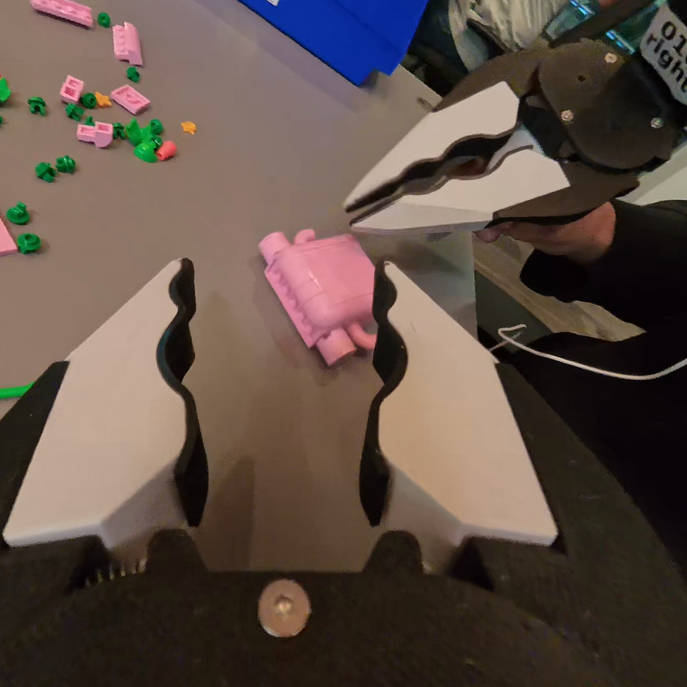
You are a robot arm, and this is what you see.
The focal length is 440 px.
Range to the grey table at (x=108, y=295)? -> About 0.169m
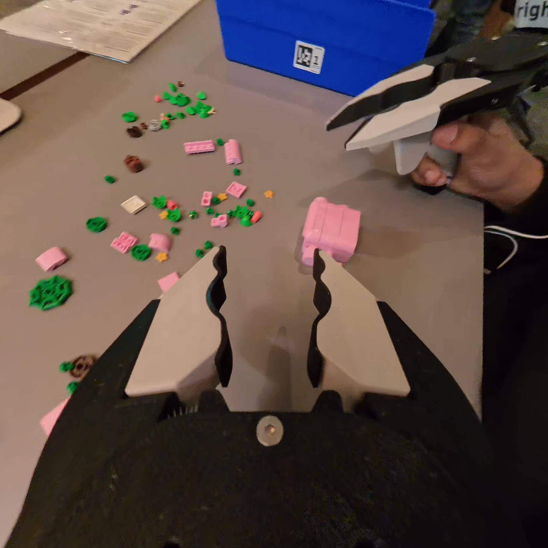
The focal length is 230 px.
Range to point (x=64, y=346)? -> About 0.173m
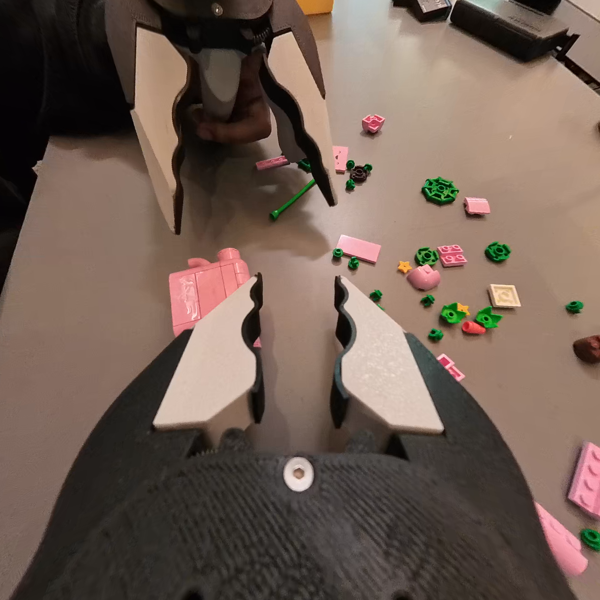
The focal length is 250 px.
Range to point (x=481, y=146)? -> About 0.243m
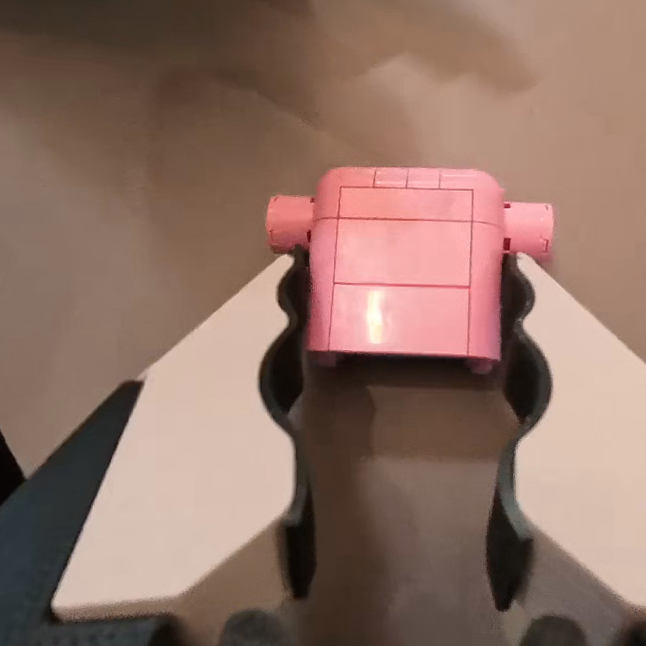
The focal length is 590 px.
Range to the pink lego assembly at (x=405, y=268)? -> About 0.138m
